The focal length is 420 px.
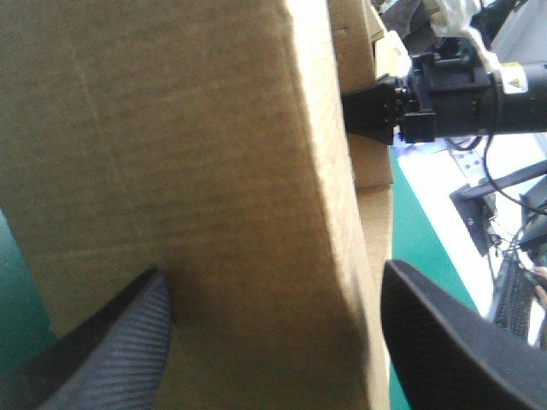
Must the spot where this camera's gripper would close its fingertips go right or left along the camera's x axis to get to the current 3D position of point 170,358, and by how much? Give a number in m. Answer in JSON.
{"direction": "left", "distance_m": 0.032}

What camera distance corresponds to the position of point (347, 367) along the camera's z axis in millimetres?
114

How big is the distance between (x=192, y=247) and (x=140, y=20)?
0.057 m

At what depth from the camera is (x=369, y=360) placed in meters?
0.120

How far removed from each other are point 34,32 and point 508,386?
4.77 inches

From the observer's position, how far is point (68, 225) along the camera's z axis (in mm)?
123

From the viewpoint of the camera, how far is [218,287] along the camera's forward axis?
116 mm

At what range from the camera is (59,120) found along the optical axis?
11.1 cm

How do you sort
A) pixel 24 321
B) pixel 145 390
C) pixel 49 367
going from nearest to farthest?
pixel 49 367 → pixel 145 390 → pixel 24 321

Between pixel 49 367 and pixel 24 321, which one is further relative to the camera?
pixel 24 321

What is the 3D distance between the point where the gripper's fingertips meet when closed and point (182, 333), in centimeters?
3.1

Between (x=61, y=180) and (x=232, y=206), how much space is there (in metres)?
0.051

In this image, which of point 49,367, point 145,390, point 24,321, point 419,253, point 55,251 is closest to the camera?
point 49,367

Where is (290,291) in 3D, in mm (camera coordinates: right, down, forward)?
(5, 28, 110)

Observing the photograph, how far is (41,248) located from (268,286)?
0.072 meters

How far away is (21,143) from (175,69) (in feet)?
0.175

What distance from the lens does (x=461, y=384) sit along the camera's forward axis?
2.92 inches

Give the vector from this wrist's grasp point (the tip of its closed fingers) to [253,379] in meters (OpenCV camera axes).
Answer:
(-0.007, 0.026, 0.005)

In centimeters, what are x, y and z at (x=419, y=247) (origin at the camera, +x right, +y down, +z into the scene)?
(29.3, 12.5, 83.6)

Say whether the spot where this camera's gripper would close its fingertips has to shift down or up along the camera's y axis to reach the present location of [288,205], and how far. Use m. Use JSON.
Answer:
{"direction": "up", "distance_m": 0.026}

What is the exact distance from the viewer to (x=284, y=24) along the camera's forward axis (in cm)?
8.7

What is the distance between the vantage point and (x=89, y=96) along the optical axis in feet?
0.348

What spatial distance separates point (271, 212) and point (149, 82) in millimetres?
42

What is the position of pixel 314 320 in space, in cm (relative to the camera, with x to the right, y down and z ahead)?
(1.1, 3.6, 11.1)

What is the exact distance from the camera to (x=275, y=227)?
10.4cm

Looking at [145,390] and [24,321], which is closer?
[145,390]

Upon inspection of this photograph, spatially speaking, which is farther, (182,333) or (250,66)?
(182,333)
